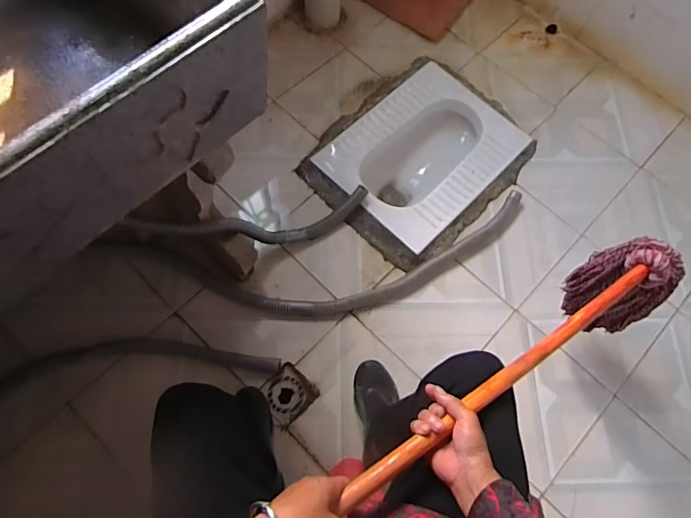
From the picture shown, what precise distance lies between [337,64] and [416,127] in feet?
1.059

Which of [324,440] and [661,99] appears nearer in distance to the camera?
[324,440]

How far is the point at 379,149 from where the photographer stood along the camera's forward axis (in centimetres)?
137.7

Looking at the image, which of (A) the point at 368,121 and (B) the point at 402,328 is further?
(A) the point at 368,121

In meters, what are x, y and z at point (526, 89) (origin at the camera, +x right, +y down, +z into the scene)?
(0.563, -0.528, 1.489)

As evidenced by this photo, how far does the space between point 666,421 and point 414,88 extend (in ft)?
3.616

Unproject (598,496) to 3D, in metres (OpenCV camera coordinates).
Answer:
(0.574, 0.539, 1.072)

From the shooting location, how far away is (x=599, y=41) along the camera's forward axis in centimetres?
151.3

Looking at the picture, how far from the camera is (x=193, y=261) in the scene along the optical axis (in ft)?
3.938

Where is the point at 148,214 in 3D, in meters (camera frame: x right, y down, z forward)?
(-0.449, -0.102, 1.107)

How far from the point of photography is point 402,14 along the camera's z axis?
1.552 m

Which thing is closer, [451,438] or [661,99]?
[451,438]

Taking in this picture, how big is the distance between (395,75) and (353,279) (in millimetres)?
688

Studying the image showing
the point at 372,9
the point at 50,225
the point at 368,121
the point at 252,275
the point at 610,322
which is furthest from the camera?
the point at 372,9

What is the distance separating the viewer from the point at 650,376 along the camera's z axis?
116.3cm

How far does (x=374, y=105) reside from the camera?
142.9cm

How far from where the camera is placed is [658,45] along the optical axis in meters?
1.372

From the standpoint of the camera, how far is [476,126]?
143.6 centimetres

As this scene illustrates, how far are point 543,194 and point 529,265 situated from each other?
0.225 m

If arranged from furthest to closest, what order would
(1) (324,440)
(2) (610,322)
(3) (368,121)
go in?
(3) (368,121)
(1) (324,440)
(2) (610,322)

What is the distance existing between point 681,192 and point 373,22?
1.060 metres

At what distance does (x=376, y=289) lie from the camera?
122.8 cm

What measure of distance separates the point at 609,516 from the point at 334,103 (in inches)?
50.10
